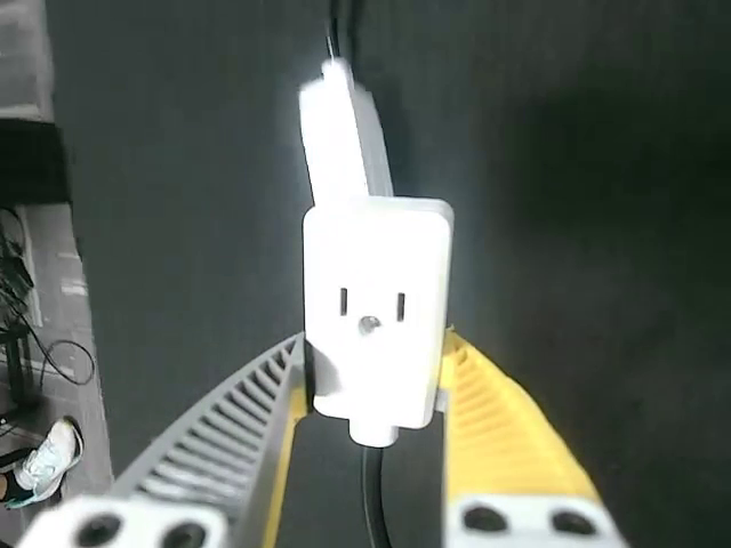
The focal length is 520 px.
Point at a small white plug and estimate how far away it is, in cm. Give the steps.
Location: (377, 251)
Endpoints: (305, 321), (444, 321)
Size in the image = 444 - 305 = 139 px
Physical size: about 3.2 cm
Distance = focal length * physical size / size in the image = 520 * 3.2 / 139 = 12.0 cm
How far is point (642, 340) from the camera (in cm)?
17.2
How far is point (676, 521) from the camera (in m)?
0.178
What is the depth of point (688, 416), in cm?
17.1
